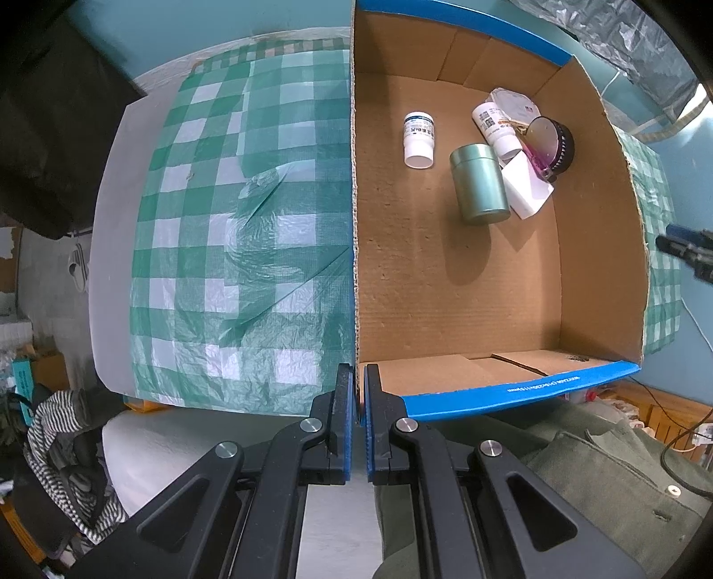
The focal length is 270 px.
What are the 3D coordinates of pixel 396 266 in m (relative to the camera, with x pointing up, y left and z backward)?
(0.028, -0.034, -0.223)

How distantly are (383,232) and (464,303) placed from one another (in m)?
0.092

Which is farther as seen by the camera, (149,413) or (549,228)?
(149,413)

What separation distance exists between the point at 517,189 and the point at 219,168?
0.920 feet

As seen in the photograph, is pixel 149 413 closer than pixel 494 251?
No

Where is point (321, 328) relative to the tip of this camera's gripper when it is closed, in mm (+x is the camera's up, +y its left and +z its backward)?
(11, 28, -93)

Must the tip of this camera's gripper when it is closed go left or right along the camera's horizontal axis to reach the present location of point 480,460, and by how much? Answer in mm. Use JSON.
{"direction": "right", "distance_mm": 35}

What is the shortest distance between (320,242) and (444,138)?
160mm

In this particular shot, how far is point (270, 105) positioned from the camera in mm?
221

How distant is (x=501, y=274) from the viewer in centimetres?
22.6

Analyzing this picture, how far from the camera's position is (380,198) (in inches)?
8.74

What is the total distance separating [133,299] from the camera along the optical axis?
0.217 m

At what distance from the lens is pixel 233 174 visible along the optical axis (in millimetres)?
220

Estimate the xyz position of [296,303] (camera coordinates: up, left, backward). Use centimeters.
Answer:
(-0.2, 4.9, -22.3)

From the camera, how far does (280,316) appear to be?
223 millimetres

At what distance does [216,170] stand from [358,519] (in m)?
0.806

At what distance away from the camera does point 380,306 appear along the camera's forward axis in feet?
0.730

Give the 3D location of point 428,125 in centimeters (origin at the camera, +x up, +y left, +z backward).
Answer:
(15.2, -6.4, -19.7)

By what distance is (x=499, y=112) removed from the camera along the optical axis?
196mm

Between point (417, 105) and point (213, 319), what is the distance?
0.942ft

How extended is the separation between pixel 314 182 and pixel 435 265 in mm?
127

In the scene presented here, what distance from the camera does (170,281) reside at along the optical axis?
0.219m

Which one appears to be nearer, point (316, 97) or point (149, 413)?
point (316, 97)

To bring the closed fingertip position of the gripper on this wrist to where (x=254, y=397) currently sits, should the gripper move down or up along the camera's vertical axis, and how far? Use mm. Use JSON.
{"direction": "down", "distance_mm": 53}

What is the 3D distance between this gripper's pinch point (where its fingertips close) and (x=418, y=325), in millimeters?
108
